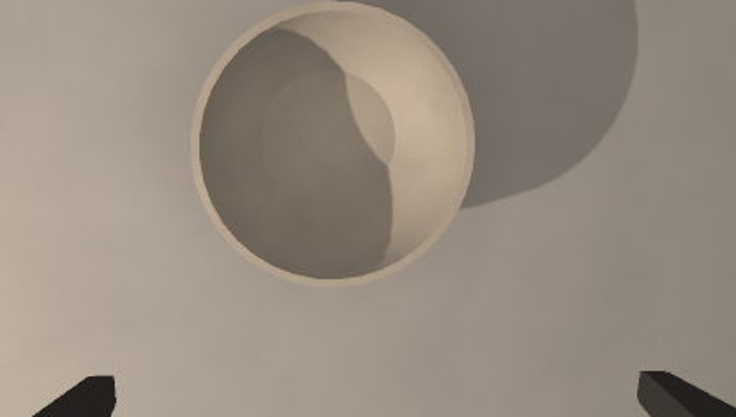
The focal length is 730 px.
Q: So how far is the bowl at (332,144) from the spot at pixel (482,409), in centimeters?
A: Around 13.6 cm.
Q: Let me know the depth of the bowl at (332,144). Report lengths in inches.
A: Around 11.2 in.
